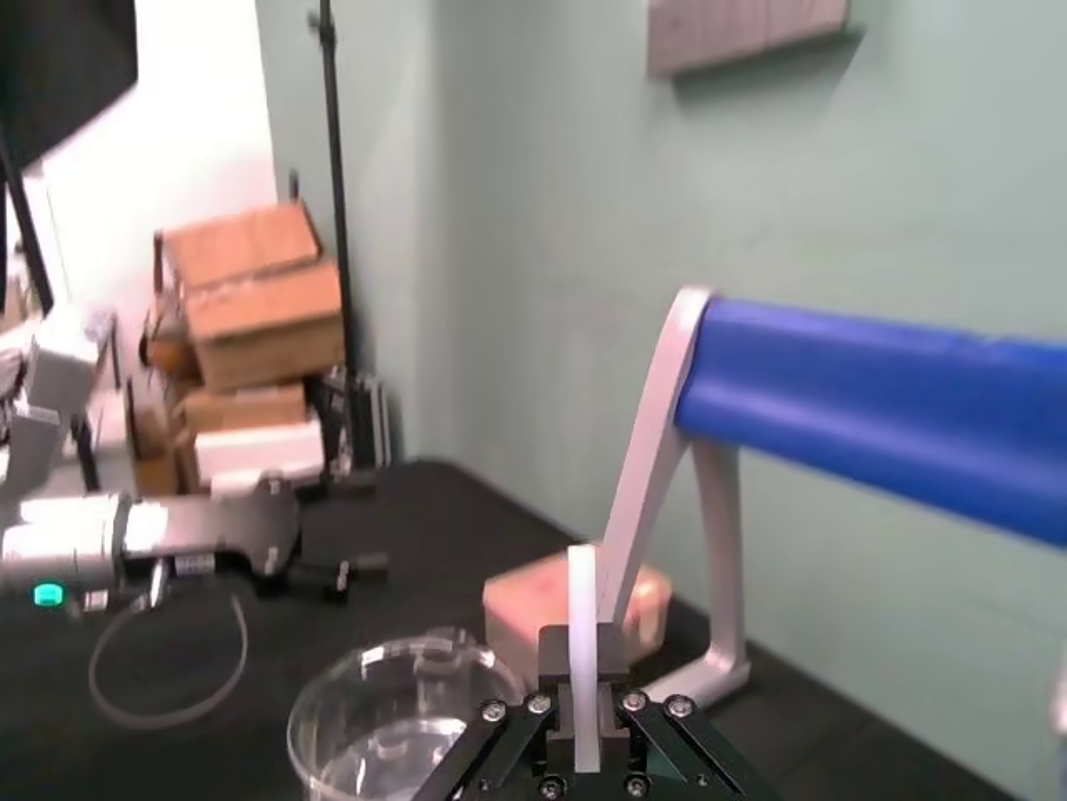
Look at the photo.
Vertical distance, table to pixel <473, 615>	0.000 metres.
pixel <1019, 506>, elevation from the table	0.211 metres.
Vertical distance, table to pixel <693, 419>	0.210 metres.
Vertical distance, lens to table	0.302 metres.
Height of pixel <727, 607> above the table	0.066 metres.
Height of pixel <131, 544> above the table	0.129 metres.
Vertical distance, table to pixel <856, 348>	0.257 metres.
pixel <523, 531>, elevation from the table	0.000 metres.
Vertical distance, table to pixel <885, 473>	0.210 metres.
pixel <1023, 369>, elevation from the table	0.258 metres.
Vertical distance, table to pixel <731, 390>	0.228 metres.
